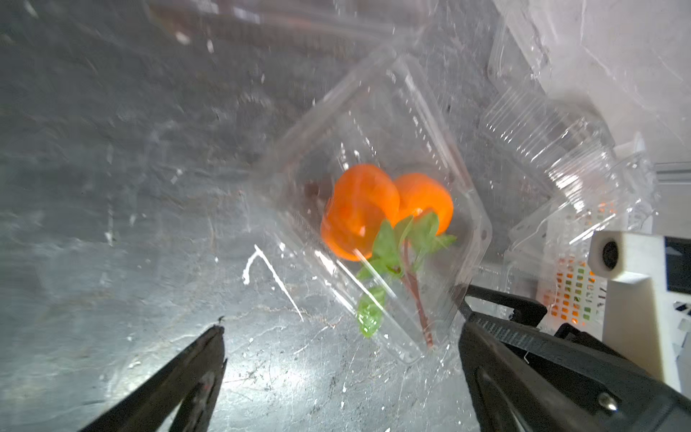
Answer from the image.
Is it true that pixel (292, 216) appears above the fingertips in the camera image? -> Yes
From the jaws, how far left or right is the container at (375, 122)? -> Right by 2.9 cm
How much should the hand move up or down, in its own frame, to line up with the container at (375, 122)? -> Up by 5.3 cm
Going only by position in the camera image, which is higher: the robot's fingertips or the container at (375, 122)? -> The container at (375, 122)
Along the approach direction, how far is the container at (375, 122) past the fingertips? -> 16.8 cm
